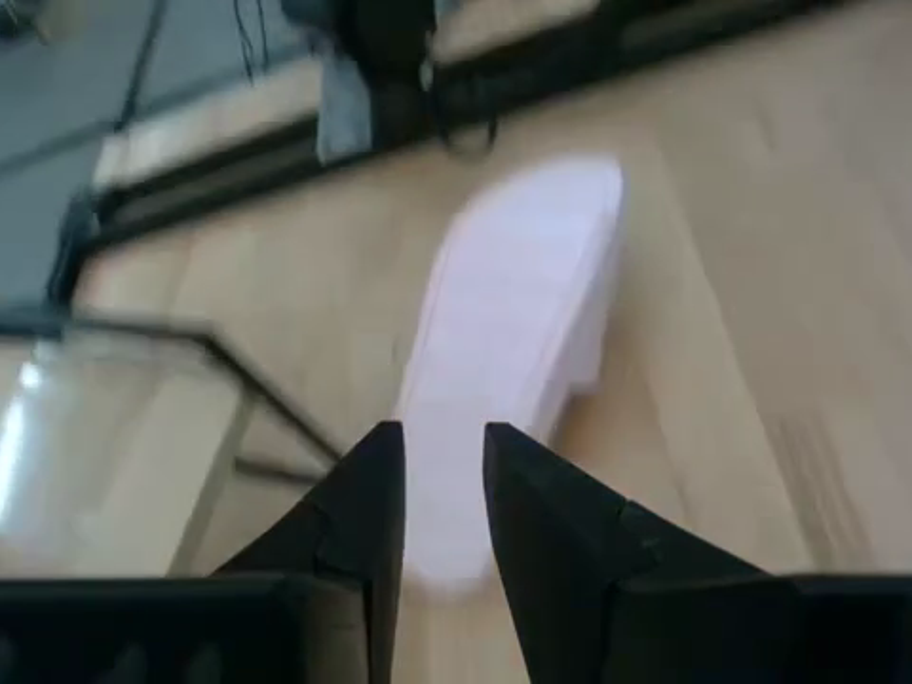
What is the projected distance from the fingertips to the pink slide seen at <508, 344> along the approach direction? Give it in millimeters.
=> 200 millimetres.
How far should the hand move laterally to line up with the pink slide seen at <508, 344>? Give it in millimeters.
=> 48 millimetres right.
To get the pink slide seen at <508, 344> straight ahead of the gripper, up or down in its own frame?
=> Down.
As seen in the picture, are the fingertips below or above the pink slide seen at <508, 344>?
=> Below.
